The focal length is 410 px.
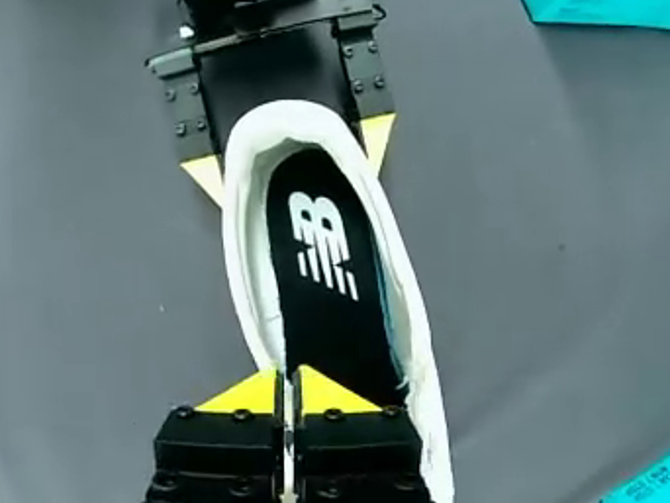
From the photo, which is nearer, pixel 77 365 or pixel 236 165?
pixel 236 165

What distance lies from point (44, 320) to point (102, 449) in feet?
0.350

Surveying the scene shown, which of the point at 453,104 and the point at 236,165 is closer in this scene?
the point at 236,165

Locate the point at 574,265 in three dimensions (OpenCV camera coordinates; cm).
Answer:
(17.3, 1.3, 26.0)

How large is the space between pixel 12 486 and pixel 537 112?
0.536 metres

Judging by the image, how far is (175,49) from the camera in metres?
0.193

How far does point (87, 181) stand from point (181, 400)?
0.546 ft

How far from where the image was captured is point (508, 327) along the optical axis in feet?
0.845

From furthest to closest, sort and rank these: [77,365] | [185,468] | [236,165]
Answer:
[77,365] → [236,165] → [185,468]

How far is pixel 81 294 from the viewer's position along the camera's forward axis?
0.811 ft

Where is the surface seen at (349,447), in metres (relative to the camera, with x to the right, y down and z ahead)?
(0.004, 0.040, 0.078)

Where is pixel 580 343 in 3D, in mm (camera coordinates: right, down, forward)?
(181, 70, 259)

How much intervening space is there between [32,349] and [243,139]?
0.818 feet

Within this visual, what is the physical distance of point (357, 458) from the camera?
0.077m

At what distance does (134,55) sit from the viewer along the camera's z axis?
0.252 m

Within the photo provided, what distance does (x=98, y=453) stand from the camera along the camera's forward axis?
246 millimetres

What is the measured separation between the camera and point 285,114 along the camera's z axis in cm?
14.1

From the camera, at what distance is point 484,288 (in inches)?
10.14

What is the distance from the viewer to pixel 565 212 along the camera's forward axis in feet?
0.855

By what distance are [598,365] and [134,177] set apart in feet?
1.195

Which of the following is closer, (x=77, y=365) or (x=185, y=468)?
(x=185, y=468)

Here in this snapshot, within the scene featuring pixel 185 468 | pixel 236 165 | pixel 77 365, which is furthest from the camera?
pixel 77 365

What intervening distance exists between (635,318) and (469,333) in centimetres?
15.2
